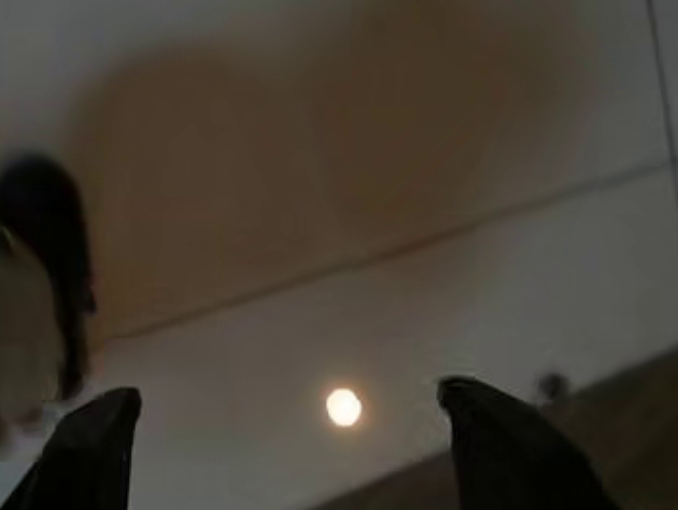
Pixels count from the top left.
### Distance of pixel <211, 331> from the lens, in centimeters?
Looks like 61.2 cm.

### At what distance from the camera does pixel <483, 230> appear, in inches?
26.2 in from the camera.

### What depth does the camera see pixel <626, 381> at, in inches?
Somewhere near 28.1 in.

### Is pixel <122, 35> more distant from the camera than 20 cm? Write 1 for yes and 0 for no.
1

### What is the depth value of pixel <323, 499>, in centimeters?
The camera is 65.9 cm from pixel <323, 499>.

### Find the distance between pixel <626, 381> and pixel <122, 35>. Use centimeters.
Around 50.5 cm.

